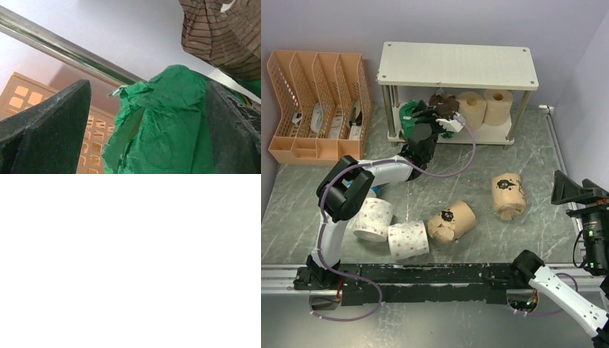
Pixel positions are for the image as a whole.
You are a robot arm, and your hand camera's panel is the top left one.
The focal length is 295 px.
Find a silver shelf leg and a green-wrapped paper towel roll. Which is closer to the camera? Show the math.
Silver shelf leg: at (55, 43), depth ≈ 32.0 cm
Green-wrapped paper towel roll: at (167, 133), depth ≈ 15.4 cm
Compare the depths: 15.4 < 32.0
Closer: green-wrapped paper towel roll
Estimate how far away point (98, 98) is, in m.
0.470
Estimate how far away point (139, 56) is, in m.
0.460
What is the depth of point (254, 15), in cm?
15.5
